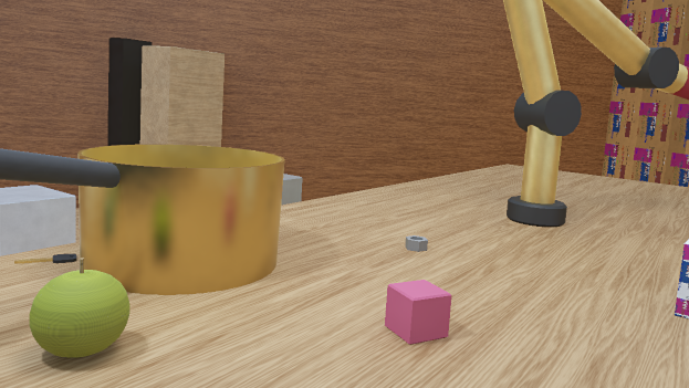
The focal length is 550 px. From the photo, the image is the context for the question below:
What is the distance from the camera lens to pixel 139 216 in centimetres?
49.2

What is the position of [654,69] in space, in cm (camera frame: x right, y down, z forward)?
(54.8, -22.0, 93.7)

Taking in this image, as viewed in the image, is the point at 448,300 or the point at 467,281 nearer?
the point at 448,300

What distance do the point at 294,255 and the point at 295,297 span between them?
13.3 centimetres

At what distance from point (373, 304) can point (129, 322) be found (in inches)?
8.00

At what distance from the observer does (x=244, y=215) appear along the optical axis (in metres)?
0.524

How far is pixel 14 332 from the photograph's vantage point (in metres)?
0.420

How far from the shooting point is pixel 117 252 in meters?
0.504

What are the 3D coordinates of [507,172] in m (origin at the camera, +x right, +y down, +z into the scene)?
(0.473, -0.061, 1.579)

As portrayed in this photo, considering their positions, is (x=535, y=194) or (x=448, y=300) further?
(x=535, y=194)

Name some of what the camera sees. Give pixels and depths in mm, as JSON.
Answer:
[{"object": "pot", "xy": [141, 206], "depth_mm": 490}, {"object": "cube", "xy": [417, 311], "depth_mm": 426}, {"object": "key", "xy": [53, 259], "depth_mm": 577}]

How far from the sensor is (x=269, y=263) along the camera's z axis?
0.572 meters

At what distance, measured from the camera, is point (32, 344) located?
403 mm

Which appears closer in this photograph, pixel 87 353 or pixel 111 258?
pixel 87 353

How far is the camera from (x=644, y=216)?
103.2 centimetres

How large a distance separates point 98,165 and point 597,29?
79.7cm

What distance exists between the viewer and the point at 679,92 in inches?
38.94

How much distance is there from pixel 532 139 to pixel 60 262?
2.257 ft
